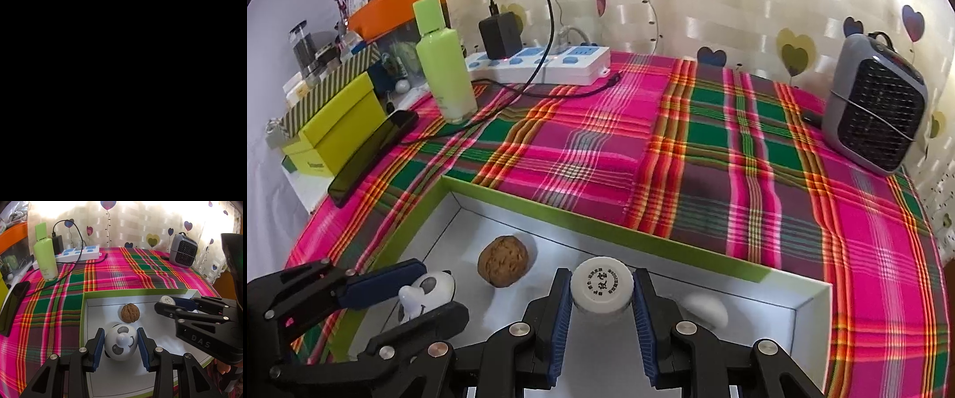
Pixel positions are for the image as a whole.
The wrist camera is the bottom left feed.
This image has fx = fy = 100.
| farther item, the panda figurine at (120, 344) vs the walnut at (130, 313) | the walnut |
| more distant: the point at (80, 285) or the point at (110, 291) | the point at (80, 285) |
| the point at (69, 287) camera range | 20 cm |
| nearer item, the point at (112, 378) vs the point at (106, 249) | the point at (112, 378) |
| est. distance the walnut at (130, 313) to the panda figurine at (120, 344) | 5 cm |
